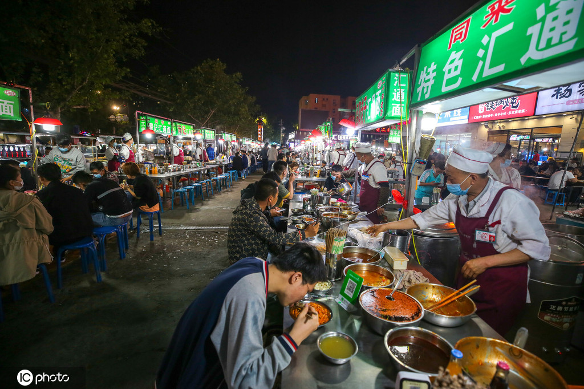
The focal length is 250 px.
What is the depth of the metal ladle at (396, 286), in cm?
214.5
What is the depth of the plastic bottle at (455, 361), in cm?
122.0
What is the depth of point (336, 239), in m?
2.391
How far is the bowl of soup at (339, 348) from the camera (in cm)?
162.7
